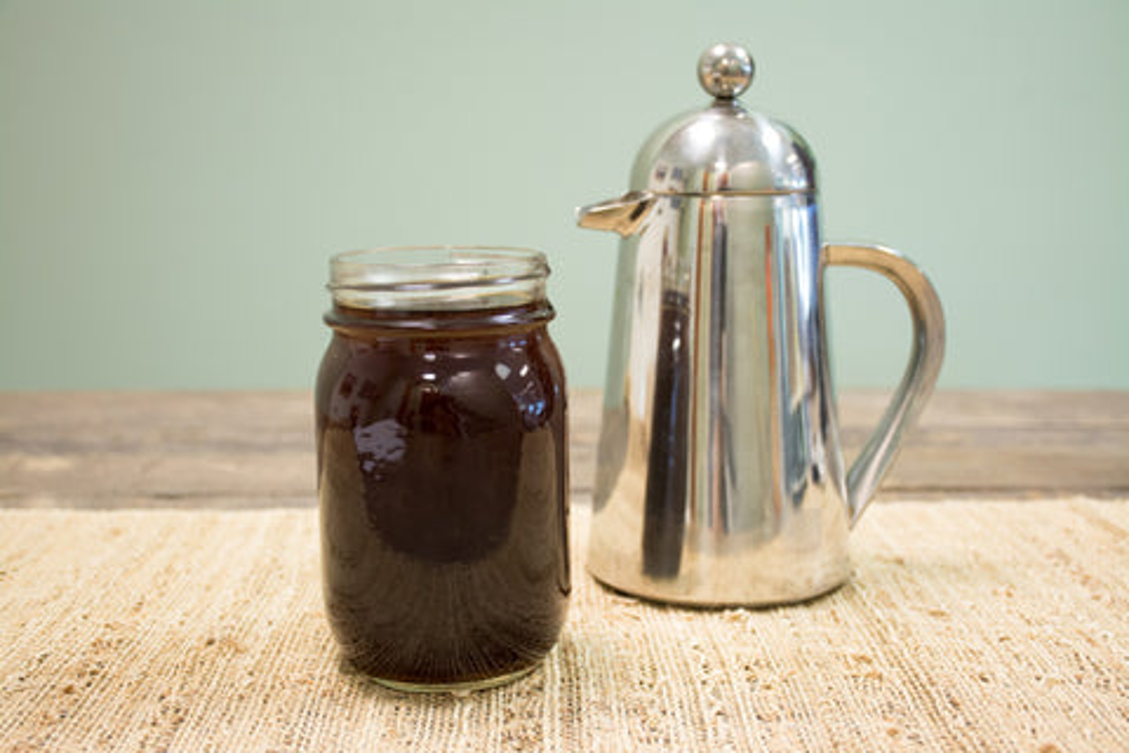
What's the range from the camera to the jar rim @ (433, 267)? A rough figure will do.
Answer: It's roughly 55 centimeters from the lens.
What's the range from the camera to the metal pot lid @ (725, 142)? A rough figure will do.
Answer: It's roughly 62 centimeters from the lens.
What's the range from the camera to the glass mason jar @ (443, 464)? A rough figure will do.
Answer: It's roughly 54 centimeters from the lens.
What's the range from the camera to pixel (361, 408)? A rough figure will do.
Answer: It's roughly 54 centimeters from the lens.
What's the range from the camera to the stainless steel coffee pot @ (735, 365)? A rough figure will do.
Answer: It's roughly 63 centimeters from the lens.
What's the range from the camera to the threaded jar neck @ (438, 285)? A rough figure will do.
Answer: It's roughly 54 centimeters from the lens.
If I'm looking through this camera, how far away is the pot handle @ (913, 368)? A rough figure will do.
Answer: It's roughly 66 centimeters from the lens.
